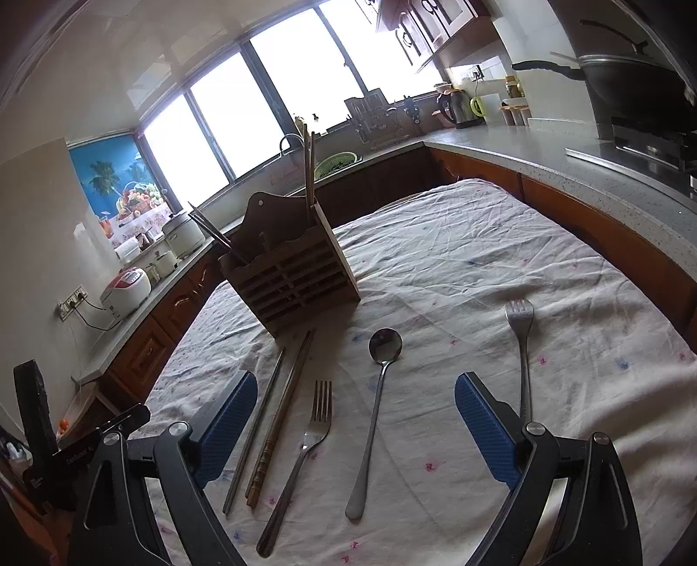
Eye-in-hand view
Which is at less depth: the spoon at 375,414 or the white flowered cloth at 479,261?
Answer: the spoon
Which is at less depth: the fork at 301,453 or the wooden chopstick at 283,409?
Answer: the fork
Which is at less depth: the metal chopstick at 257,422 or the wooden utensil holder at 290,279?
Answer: the metal chopstick
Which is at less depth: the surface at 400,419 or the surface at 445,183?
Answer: the surface at 400,419
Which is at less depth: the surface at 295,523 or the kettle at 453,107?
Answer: the surface at 295,523
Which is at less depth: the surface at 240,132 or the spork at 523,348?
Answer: the spork at 523,348
